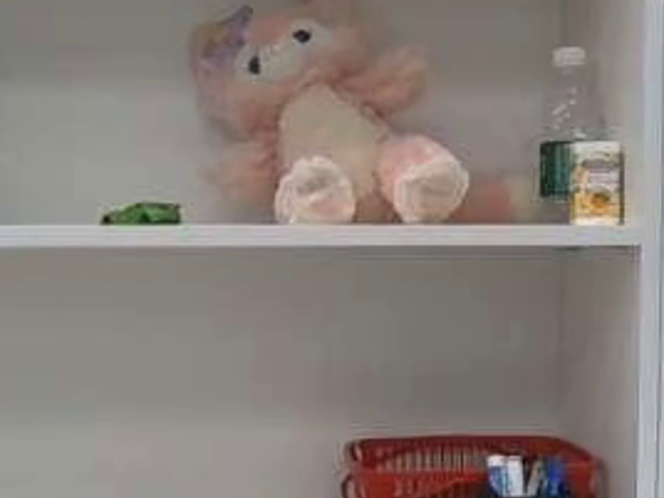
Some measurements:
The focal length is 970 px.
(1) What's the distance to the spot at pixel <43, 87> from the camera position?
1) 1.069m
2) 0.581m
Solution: 1) 1.069m
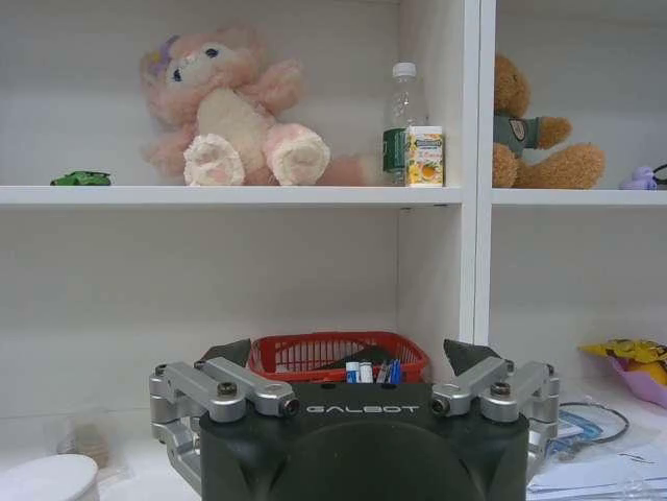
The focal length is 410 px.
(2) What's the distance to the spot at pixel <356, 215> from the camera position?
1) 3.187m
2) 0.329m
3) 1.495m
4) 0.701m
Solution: 4) 0.701m
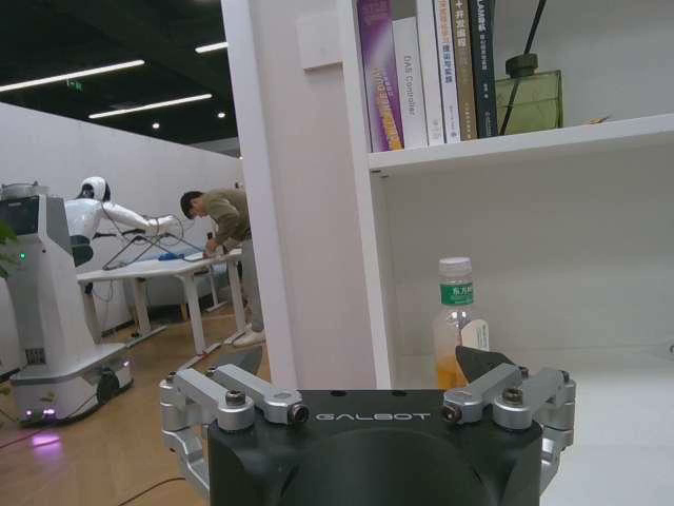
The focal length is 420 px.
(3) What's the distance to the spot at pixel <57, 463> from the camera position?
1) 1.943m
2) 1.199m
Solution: 1) 1.943m
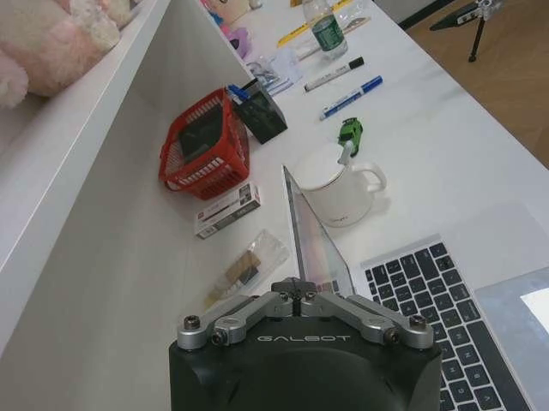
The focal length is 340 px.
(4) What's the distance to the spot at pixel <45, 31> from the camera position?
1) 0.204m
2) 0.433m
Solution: 2) 0.433m
